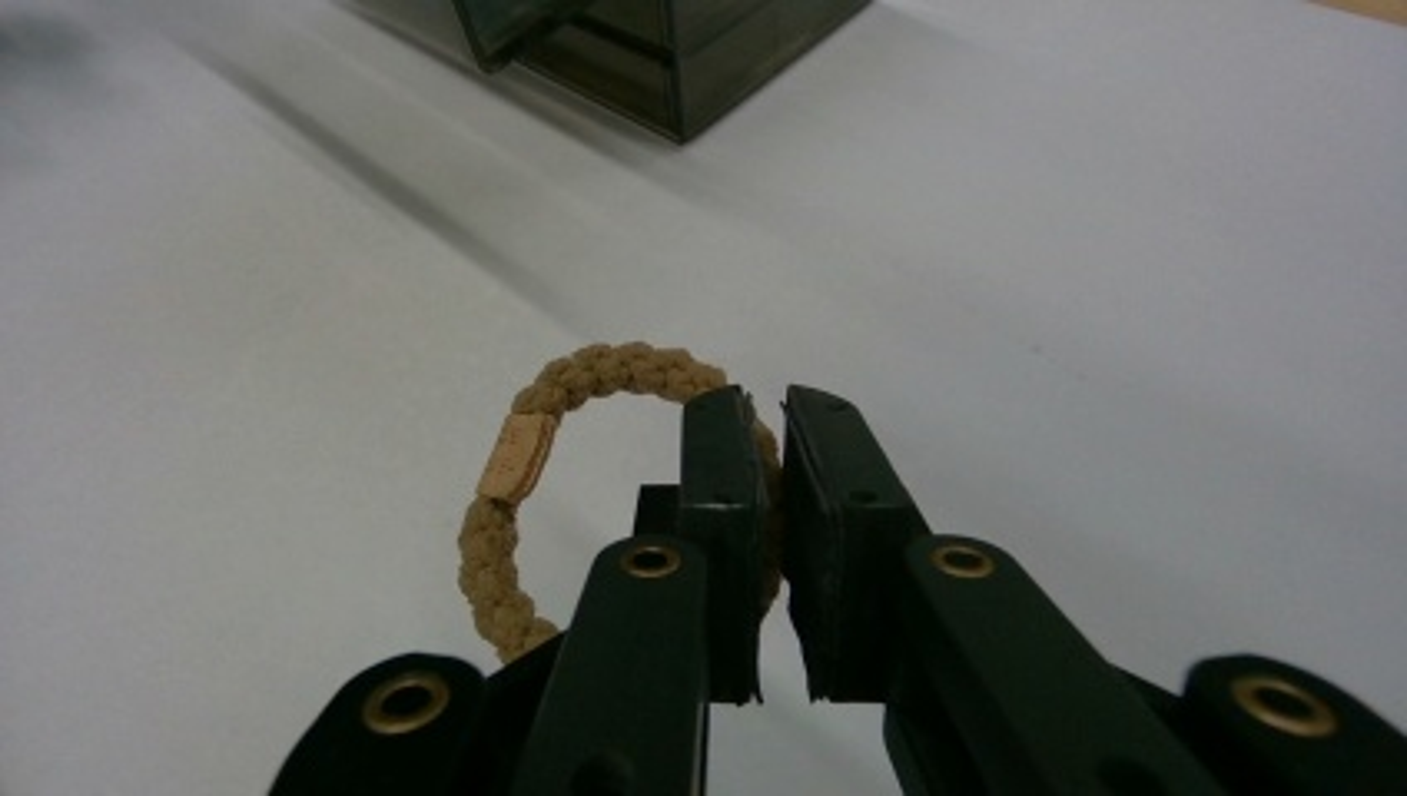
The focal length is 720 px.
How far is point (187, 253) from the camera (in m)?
0.269
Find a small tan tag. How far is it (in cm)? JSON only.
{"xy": [525, 439], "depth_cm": 11.0}
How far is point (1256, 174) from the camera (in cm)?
25.5
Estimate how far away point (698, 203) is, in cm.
26.4
